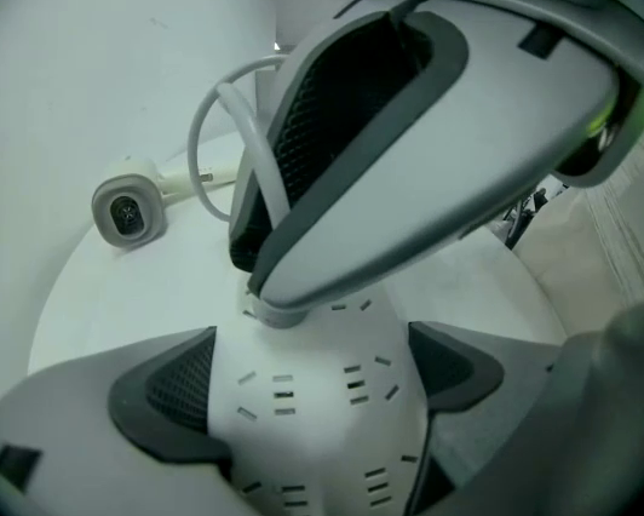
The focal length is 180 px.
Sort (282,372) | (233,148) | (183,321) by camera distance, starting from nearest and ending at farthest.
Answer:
1. (282,372)
2. (183,321)
3. (233,148)

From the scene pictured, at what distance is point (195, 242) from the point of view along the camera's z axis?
0.150 m

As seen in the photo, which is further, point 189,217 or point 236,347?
point 189,217

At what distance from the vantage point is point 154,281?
11.8 centimetres

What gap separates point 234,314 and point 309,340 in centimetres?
4.0

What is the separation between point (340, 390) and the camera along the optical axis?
6.6 cm

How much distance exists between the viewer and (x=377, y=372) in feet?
0.235

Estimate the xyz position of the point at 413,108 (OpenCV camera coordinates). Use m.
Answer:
(0.019, -0.031, 0.029)

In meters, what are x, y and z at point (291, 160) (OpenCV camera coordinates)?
(-0.013, -0.041, 0.070)

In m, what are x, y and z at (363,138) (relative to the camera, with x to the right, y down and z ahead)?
(0.010, -0.027, 0.035)

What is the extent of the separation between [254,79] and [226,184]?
111.3 centimetres

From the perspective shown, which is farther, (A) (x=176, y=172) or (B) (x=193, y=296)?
(A) (x=176, y=172)

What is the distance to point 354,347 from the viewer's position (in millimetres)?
79

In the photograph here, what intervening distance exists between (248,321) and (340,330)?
0.145ft

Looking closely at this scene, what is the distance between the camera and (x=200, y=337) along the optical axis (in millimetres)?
55

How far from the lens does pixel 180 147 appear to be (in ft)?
1.116

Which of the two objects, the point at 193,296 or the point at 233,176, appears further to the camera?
the point at 233,176

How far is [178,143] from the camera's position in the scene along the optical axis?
0.328 metres

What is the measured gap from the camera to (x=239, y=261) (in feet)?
0.240

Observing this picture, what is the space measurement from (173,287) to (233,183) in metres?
0.173

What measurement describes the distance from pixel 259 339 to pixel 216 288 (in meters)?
0.066

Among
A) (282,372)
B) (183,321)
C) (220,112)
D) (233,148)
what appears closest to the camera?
(282,372)

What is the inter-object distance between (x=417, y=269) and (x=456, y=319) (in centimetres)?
5.2
